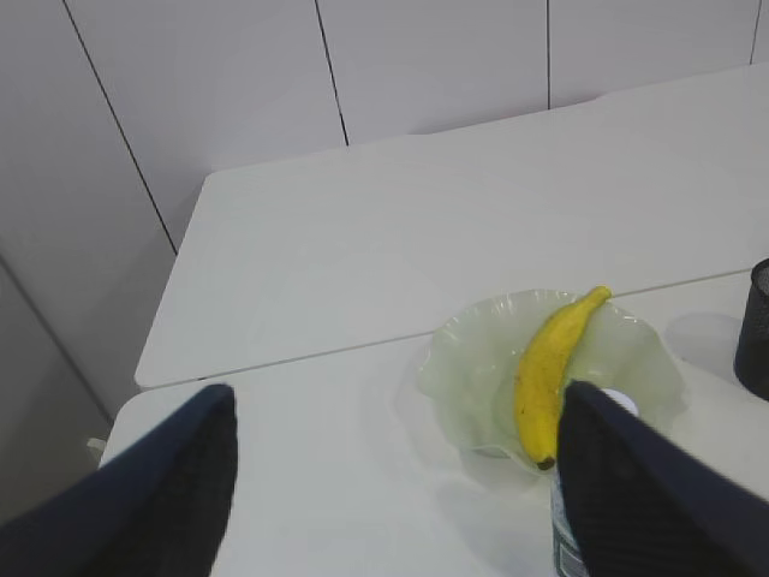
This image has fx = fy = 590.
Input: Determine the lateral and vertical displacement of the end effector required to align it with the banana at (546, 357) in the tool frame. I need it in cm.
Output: right 14.2 centimetres / down 19.7 centimetres
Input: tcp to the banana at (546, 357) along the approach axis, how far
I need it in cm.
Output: 37.7 centimetres
